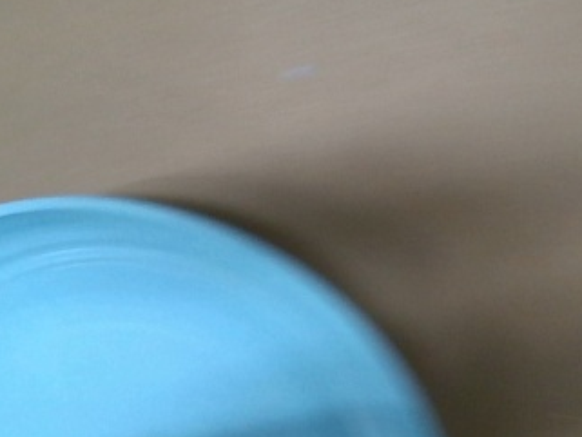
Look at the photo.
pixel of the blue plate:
(87, 321)
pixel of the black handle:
not in view
